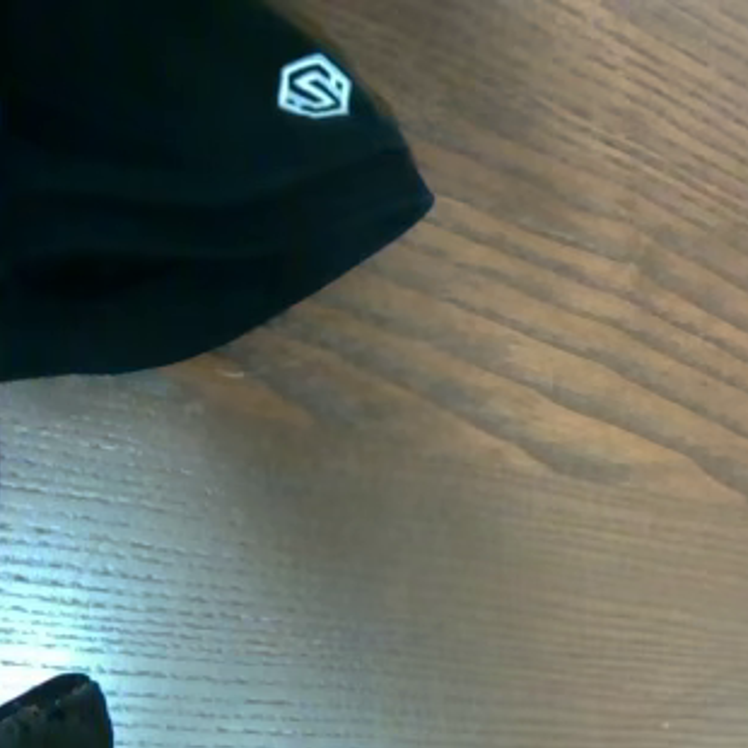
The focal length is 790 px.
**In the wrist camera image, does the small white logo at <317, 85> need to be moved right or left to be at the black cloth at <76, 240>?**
Left

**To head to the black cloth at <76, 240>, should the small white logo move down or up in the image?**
Down

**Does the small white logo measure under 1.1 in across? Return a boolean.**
True

